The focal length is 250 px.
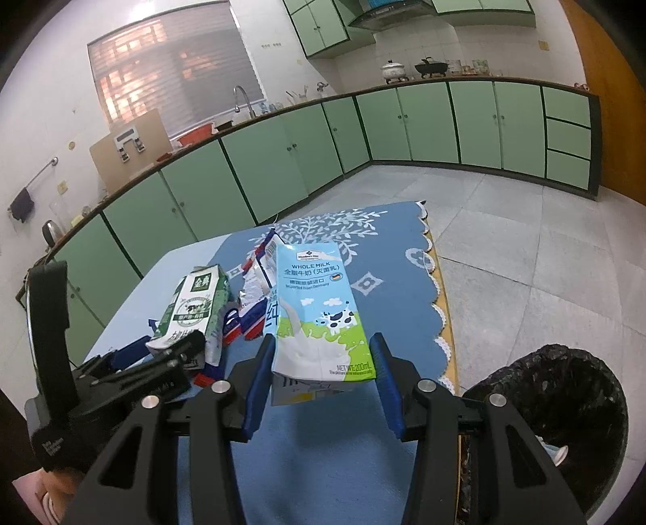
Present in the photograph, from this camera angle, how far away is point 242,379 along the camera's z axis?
0.270 feet

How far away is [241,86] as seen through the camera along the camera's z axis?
1.707m

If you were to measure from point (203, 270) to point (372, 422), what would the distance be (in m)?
0.256

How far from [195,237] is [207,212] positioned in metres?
0.182

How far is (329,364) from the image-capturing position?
0.362 ft

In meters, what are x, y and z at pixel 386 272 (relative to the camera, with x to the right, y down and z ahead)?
(0.061, -0.002, 0.236)

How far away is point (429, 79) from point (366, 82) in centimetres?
112.1

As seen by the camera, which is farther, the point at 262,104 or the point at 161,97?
the point at 262,104

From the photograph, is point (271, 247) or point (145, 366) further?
point (271, 247)

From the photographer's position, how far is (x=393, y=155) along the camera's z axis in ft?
6.879

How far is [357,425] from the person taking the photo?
0.137 metres

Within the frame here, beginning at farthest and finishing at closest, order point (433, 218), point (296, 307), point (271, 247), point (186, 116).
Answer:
point (186, 116) > point (433, 218) > point (271, 247) > point (296, 307)

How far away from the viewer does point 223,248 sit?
40.7 centimetres

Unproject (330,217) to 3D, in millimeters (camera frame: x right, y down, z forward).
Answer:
(10, -86, 364)

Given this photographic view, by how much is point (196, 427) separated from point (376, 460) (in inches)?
4.44

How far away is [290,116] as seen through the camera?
159.5cm

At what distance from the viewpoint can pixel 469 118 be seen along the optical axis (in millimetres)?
1340

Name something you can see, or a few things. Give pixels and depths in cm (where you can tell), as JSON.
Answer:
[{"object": "light blue whole milk carton", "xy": [318, 315], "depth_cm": 13.5}, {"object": "black bag", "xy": [565, 404]}, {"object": "blue tablecloth", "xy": [387, 250], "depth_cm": 26.2}]
